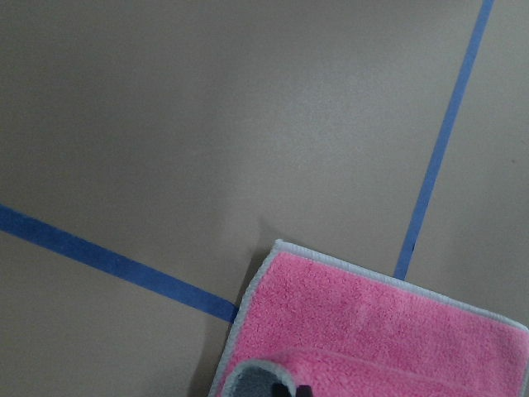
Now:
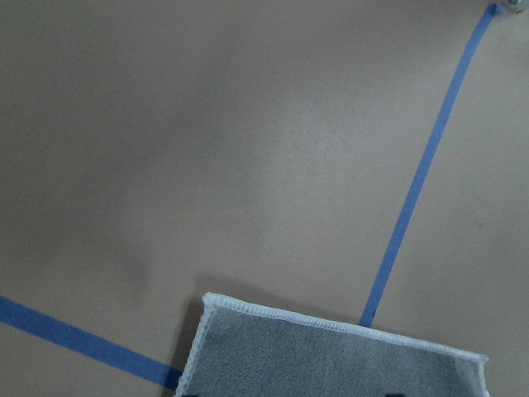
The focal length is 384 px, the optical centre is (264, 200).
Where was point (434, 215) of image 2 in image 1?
[463, 167]
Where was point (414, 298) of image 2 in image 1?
[447, 247]
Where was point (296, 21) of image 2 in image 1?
out of view
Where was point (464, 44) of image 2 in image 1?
out of view
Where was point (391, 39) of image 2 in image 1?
out of view
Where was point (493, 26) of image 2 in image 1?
out of view
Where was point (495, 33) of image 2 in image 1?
out of view
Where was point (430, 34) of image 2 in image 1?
out of view
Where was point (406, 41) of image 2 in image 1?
out of view
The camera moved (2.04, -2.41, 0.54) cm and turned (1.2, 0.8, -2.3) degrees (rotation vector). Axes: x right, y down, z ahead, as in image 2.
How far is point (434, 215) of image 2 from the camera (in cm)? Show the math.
Same point in image 1: (463, 167)
Lens distortion: small
Corrected for the turn = (463, 167) rotated by (-1.2, -0.8, 2.3) degrees = (457, 183)
Shift in y = 183 − 215 = -32 px
Pixels from centre = 183 − 200 = -17 px
Depth = (focal length × move down − pixels from centre × move ahead) / shift = (384 × (-2.41) − (-17) × 0.54) / (-32) = (-925.44 − (-9.18)) / (-32) = -916.26 / (-32) = 28.6 cm
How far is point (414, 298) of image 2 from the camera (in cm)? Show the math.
Same point in image 1: (447, 247)
Lens distortion: small
Corrected for the turn = (447, 247) rotated by (-1.2, -0.8, 2.3) degrees = (439, 262)
Shift in y = 262 − 298 = -36 px
Pixels from centre = 262 − 200 = 62 px
Depth = (focal length × move down − pixels from centre × move ahead) / shift = (384 × (-2.41) − 62 × 0.54) / (-36) = (-925.44 − 33.48) / (-36) = -958.92 / (-36) = 26.6 cm
